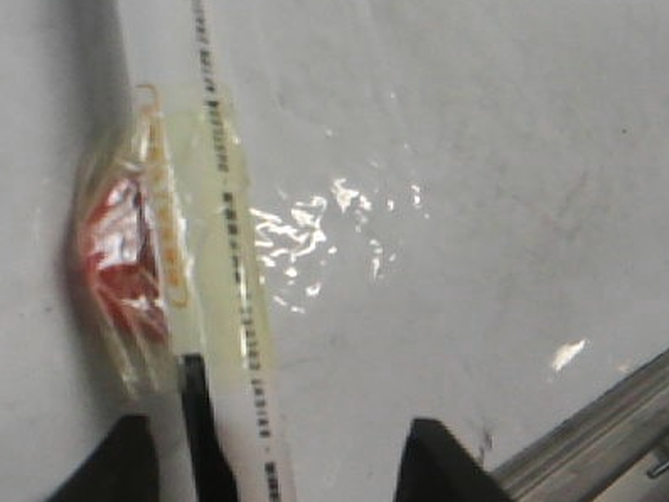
The depth at the surface at column 553, row 460 is 21.7 cm.
Judging by eye, the surface at column 432, row 401 is 19.3 cm from the camera.
The z-distance from the camera to the surface at column 481, row 34 is 22.0 cm.
Depth-wise, the surface at column 659, row 209 exceeds the surface at column 2, row 443 by 15.0 cm.
Looking through the camera, the surface at column 521, row 492 is about 20.4 cm away.
Measured from the camera, the surface at column 388, row 283 is 18.8 cm away.
The estimated distance from the surface at column 521, row 492 to the surface at column 553, row 460 is 1.7 cm.
